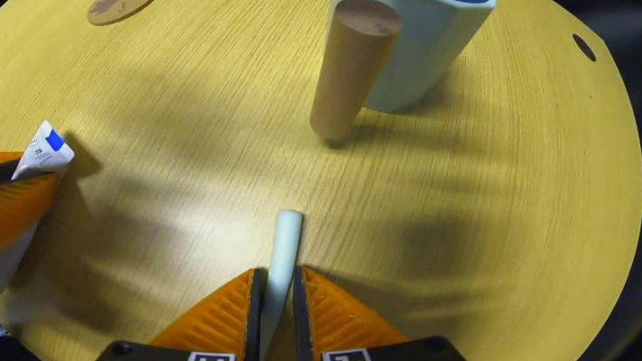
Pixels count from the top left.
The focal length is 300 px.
Query: Depth comparison between the toothbrush at (282, 266) and the pale blue cup at (410, 19): which is farther?
Result: the toothbrush
Query: The surface at (228, 355) closer than the surface at (92, 168)? (Y/N)
Result: Y
Query: Give me the range from the camera to the surface at (113, 174).
Result: about 14.3 cm
Query: Which has more distance from the camera: the surface at (411, 249) or the surface at (278, 302)?
Result: the surface at (411, 249)
Query: The surface at (370, 306) — depth?
Result: about 14.4 cm
